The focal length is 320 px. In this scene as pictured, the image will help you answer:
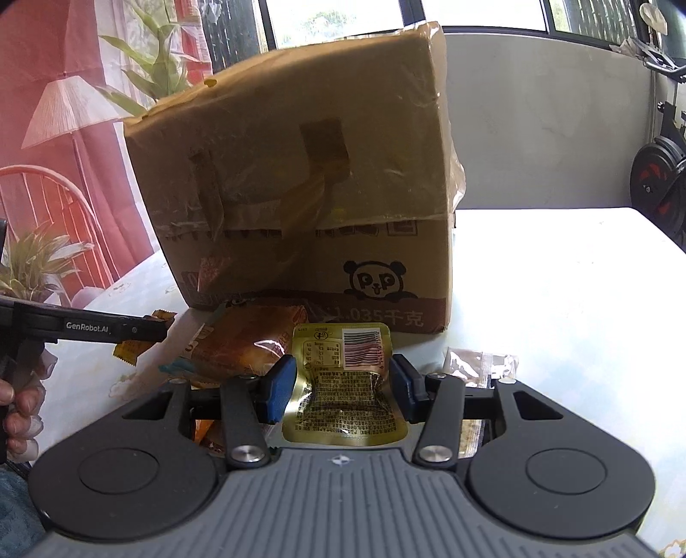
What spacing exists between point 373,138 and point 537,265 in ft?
0.77

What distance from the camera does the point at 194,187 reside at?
9.57 inches

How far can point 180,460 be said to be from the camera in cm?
5.0

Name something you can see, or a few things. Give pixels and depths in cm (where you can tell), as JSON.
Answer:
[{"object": "clear nut bag", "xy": [480, 365]}, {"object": "gold pouch", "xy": [343, 386], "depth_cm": 13.4}, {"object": "bread bag", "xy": [248, 343], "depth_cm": 21.0}]

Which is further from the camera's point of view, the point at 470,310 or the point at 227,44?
the point at 227,44

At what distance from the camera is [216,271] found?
235 millimetres

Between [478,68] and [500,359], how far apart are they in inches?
57.58

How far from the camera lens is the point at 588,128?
1096 mm

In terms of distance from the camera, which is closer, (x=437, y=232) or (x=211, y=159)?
(x=437, y=232)

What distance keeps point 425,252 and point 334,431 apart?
0.439ft

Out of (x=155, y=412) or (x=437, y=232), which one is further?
(x=437, y=232)

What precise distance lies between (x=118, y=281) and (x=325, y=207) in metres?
0.49

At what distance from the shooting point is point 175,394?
0.08m

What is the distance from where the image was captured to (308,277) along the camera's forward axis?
25.2 cm

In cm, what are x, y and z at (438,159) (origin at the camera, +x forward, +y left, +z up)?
(17.1, -5.7, 7.3)

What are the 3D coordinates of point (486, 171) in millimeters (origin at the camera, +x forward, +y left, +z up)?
(1363, -698, 540)

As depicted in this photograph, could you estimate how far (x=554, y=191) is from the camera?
1328mm

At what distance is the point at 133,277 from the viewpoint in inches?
19.09
